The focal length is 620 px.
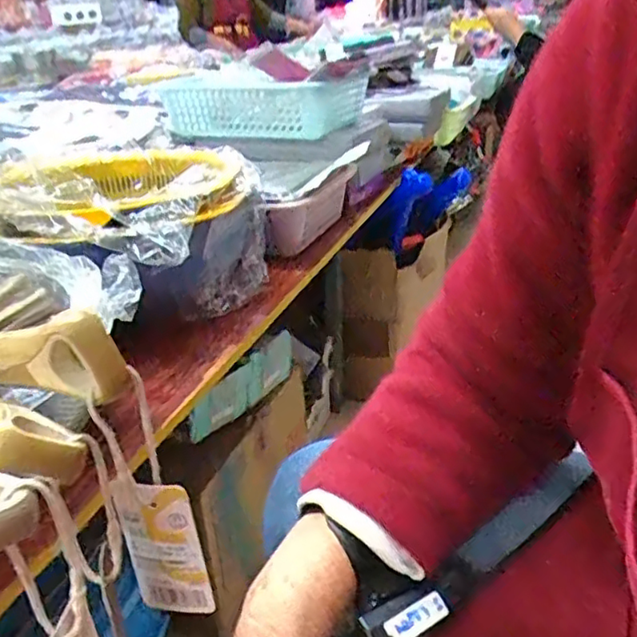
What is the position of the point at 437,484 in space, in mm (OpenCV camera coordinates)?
(71, 99, 371)

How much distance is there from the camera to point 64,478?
21.6 cm

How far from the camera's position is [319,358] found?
43.56 inches

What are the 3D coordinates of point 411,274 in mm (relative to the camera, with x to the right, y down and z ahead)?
(185, -88, 1236)

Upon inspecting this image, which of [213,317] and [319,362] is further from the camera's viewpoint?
[319,362]

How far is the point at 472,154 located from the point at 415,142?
1.801 feet

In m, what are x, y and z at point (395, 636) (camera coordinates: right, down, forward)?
(0.039, 0.161, 0.315)

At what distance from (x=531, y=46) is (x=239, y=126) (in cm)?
163.3

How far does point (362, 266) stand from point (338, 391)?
24.4cm

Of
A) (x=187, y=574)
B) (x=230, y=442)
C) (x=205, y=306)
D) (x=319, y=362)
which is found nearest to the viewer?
(x=187, y=574)

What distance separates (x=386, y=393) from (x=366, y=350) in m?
0.81

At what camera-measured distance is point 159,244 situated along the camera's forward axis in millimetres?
498

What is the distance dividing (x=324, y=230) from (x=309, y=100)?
17.8 centimetres

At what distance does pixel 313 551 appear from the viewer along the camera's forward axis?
0.33m

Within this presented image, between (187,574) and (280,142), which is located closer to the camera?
(187,574)

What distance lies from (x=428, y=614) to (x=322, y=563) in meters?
0.06

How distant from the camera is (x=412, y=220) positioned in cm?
122.3

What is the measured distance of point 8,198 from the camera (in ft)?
1.74

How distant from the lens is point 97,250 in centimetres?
48.9

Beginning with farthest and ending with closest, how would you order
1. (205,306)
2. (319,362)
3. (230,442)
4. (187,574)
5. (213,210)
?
(319,362) → (230,442) → (205,306) → (213,210) → (187,574)

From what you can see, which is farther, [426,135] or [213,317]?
[426,135]

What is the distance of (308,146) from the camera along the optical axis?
86.5cm

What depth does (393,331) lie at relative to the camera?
4.074 ft
